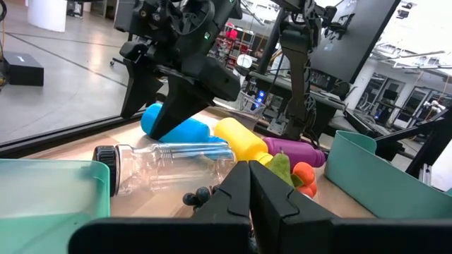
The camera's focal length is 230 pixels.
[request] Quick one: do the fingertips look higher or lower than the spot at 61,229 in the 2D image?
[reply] In the 2D image, the fingertips appear higher than the spot at 61,229.
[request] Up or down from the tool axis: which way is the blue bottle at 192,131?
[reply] In the end effector's frame, the vertical direction toward the blue bottle at 192,131 is down.
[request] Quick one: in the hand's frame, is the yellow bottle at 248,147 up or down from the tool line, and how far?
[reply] The up/down offset of the yellow bottle at 248,147 from the tool axis, in the gripper's frame, is 0.140 m down.
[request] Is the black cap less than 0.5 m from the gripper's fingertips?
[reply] yes
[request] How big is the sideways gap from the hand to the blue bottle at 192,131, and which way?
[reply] The sideways correction needed to align the end effector with the blue bottle at 192,131 is 0.083 m left.
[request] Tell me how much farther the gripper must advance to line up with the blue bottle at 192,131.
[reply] The remaining forward travel before the fingers are even with the blue bottle at 192,131 is 0.338 m.
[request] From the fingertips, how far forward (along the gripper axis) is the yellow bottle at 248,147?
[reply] Moving straight along its axis, the tool tip reaches the level of the yellow bottle at 248,147 after 0.332 m.
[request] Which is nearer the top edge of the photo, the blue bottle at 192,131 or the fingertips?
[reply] The blue bottle at 192,131 is closer to the top edge than the fingertips.
